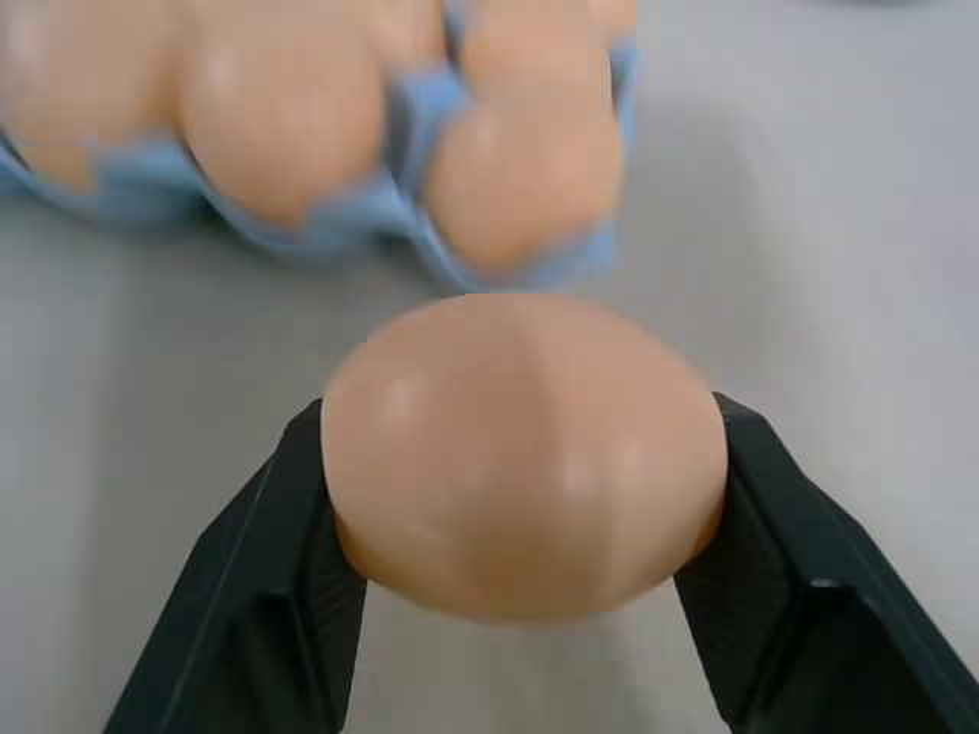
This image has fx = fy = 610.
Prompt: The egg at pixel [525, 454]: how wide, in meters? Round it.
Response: Something like 0.05 meters.

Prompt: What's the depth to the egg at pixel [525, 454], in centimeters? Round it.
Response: Approximately 6 centimeters.

